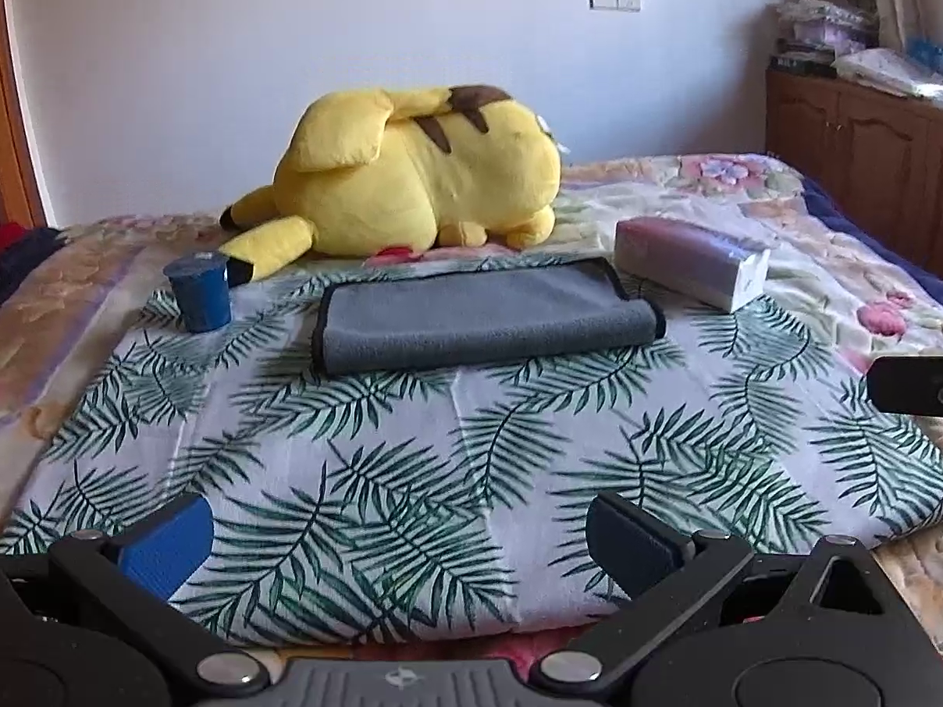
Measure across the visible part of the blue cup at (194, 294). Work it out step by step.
Physical size ~ 5.0 cm
Opposite edges: (176, 302), (227, 282)
Size in pixels = sqrt((227 - 176)**2 + (302 - 282)**2) = 55 px
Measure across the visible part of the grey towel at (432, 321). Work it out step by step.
Physical size ~ 26.6 cm
Opposite edges: (314, 333), (645, 300)
Size in pixels = sqrt((645 - 314)**2 + (333 - 300)**2) = 333 px
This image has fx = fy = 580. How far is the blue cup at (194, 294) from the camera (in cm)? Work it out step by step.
Distance = focal length * physical size / size in pixels = 580 * 5.0 / 55 = 52.7 cm
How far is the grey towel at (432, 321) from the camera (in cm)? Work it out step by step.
Distance = focal length * physical size / size in pixels = 580 * 26.6 / 333 = 46.3 cm
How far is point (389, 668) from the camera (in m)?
0.06
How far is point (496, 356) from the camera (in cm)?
43.2
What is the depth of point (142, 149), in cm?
154.4
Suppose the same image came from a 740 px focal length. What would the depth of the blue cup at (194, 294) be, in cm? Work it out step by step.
Distance = focal length * physical size / size in pixels = 740 * 5.0 / 55 = 67.3 cm
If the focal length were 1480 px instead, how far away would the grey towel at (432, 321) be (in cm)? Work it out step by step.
Distance = focal length * physical size / size in pixels = 1480 * 26.6 / 333 = 118.2 cm
